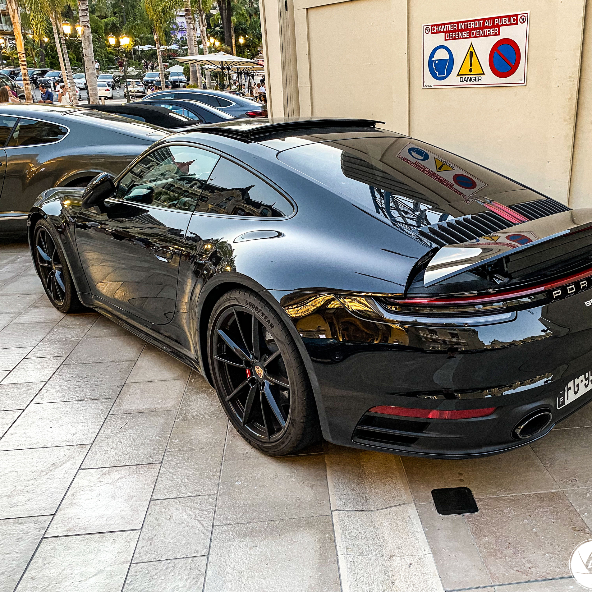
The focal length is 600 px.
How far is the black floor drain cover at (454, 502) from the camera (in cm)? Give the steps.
Opposite edges: (433, 502), (474, 499)
True size ≈ 17.4 cm
Size in pixels = sqrt((474 - 433)^2 + (502 - 499)^2) = 41 px
Distance from the camera = focal length * true size / size in pixels = 600 * 17.4 / 41 = 254.6 cm
